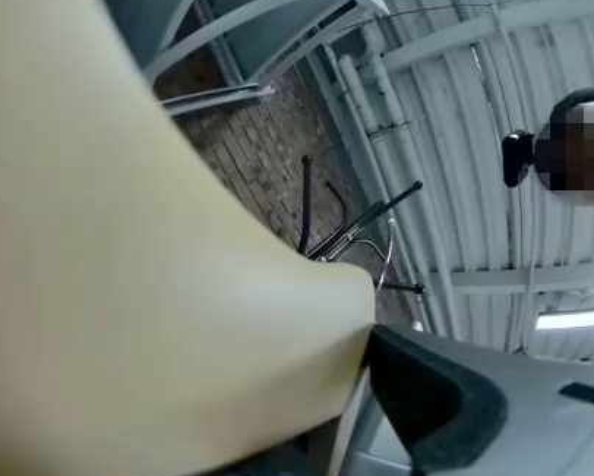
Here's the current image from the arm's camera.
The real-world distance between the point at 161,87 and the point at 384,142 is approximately 1.17 m.
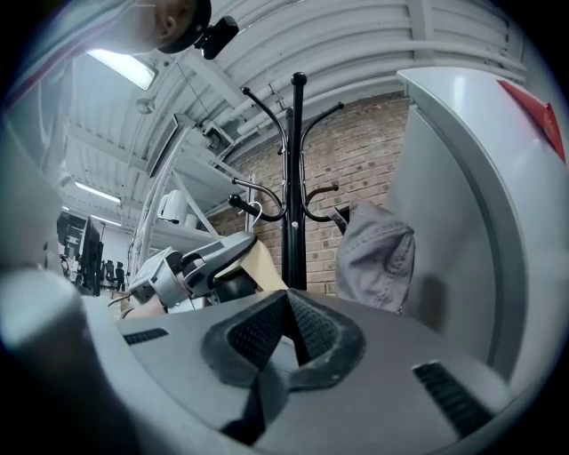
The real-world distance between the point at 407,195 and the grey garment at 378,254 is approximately 0.27 m.
